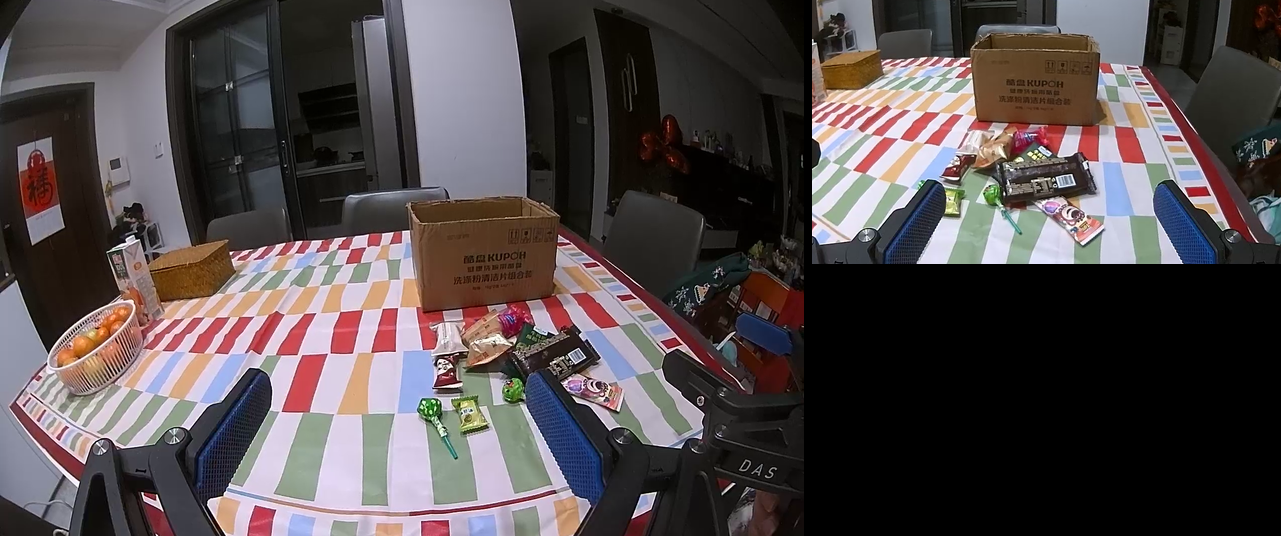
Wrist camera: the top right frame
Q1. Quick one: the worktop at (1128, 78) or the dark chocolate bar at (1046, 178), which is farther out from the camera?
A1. worktop

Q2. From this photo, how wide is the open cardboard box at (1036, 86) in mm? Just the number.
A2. 227

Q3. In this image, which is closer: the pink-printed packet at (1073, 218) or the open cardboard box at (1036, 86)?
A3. pink-printed packet

